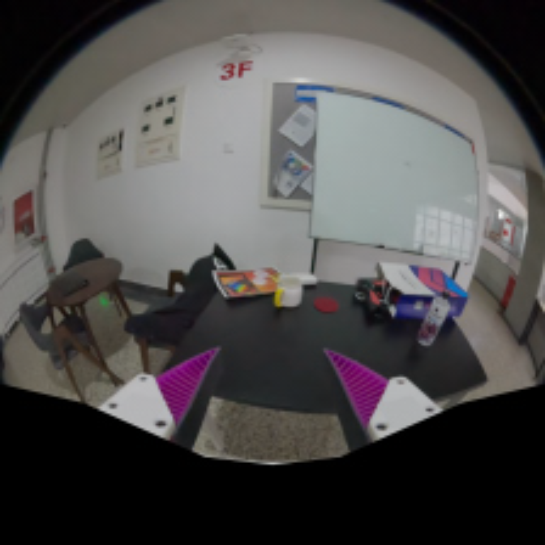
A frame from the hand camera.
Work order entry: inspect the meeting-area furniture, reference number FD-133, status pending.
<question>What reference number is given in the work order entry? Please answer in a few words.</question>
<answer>FD-133</answer>
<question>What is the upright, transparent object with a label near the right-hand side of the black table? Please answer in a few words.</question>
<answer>A clear bottle</answer>
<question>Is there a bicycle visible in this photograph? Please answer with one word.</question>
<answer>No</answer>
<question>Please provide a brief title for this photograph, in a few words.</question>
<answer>Gripper facing a black table</answer>
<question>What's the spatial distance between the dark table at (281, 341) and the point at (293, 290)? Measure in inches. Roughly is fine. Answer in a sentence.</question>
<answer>The dark table at (281, 341) and the point at (293, 290) sit about 7 inches from each other.</answer>
